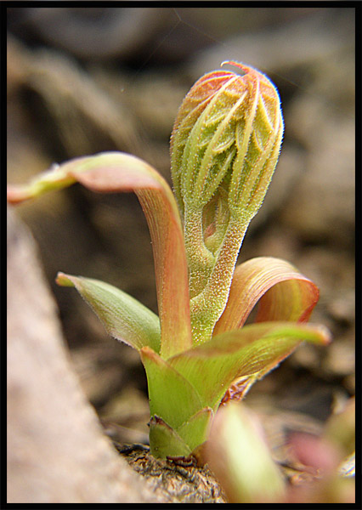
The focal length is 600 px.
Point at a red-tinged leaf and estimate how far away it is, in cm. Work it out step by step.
Position in the image: (157, 222)
Edge pixels: (86, 157), (189, 346)
Size in pixels = √((189 - 86)² + (346 - 157)²) = 215 px
Physical size ≈ 2.7 cm
Distance = focal length × physical size / size in pixels = 600 × 2.7 / 215 = 7.5 cm
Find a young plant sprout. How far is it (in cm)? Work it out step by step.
Position in the image: (201, 259)
Edge pixels: (195, 453), (205, 76)
Size in pixels = √((205 - 195)² + (453 - 76)²) = 377 px
Physical size ≈ 5.0 cm
Distance = focal length × physical size / size in pixels = 600 × 5.0 / 377 = 8.0 cm
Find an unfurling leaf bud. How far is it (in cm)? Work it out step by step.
Position in the image: (227, 140)
Edge pixels: (201, 208), (244, 65)
Size in pixels = √((244 - 201)² + (208 - 65)²) = 149 px
Physical size ≈ 2.0 cm
Distance = focal length × physical size / size in pixels = 600 × 2.0 / 149 = 8.1 cm
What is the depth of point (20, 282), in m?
0.063
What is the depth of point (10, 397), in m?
0.060
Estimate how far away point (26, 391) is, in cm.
6.0
